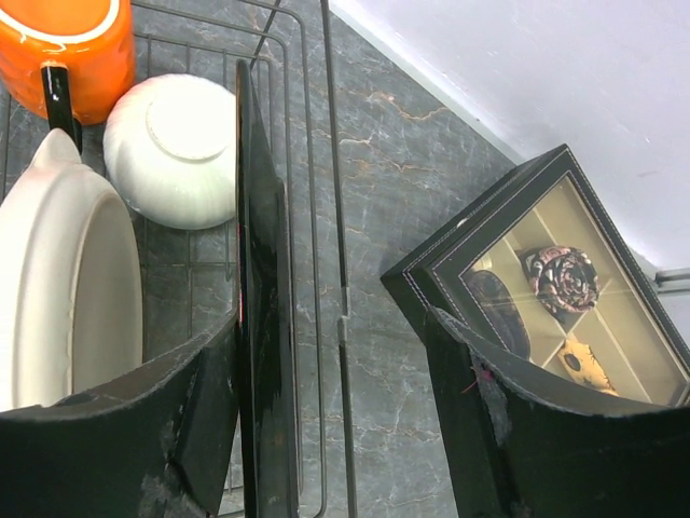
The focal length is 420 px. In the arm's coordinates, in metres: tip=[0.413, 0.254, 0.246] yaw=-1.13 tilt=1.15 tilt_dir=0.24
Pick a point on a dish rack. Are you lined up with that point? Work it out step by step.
Dish rack: pixel (274, 37)
Where the gripper would land if lowered straight down: (230, 344)
Error right in the image ≈ 0.016 m
Error up in the image ≈ 0.266 m
Image right, in the arm's axes = (cos(yaw), sin(yaw)) = (cos(-1.13), sin(-1.13)) = (0.427, -0.904)
Image up, in the arm's axes = (-sin(yaw), cos(yaw)) = (0.904, 0.427)
Move = error right * image right + error up * image up = 0.016 * (0.427, -0.904) + 0.266 * (0.904, 0.427) = (0.247, 0.099) m
New position = tip + move = (0.413, 0.254) + (0.247, 0.099) = (0.660, 0.353) m
Distance to move = sqrt(0.247^2 + 0.099^2) = 0.266 m
Lined up (within 0.02 m)? 0.266 >= 0.02, so no
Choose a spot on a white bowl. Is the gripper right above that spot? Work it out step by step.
White bowl: pixel (170, 128)
Where the gripper would land if lowered straight down: (230, 344)
Error right in the image ≈ -0.060 m
Error up in the image ≈ 0.132 m
Image right, in the arm's axes = (cos(yaw), sin(yaw)) = (cos(-1.13), sin(-1.13)) = (0.427, -0.904)
Image up, in the arm's axes = (-sin(yaw), cos(yaw)) = (0.904, 0.427)
Move = error right * image right + error up * image up = -0.060 * (0.427, -0.904) + 0.132 * (0.904, 0.427) = (0.094, 0.111) m
New position = tip + move = (0.413, 0.254) + (0.094, 0.111) = (0.507, 0.365) m
Distance to move = sqrt(0.094^2 + 0.111^2) = 0.145 m
Lined up (within 0.02 m)? 0.145 >= 0.02, so no
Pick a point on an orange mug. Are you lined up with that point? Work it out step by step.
Orange mug: pixel (68, 49)
Where the gripper would land if lowered straight down: (230, 344)
Error right in the image ≈ -0.119 m
Error up in the image ≈ 0.160 m
Image right, in the arm's axes = (cos(yaw), sin(yaw)) = (cos(-1.13), sin(-1.13)) = (0.427, -0.904)
Image up, in the arm's axes = (-sin(yaw), cos(yaw)) = (0.904, 0.427)
Move = error right * image right + error up * image up = -0.119 * (0.427, -0.904) + 0.160 * (0.904, 0.427) = (0.094, 0.176) m
New position = tip + move = (0.413, 0.254) + (0.094, 0.176) = (0.507, 0.430) m
Distance to move = sqrt(0.094^2 + 0.176^2) = 0.200 m
Lined up (within 0.02 m)? 0.200 >= 0.02, so no
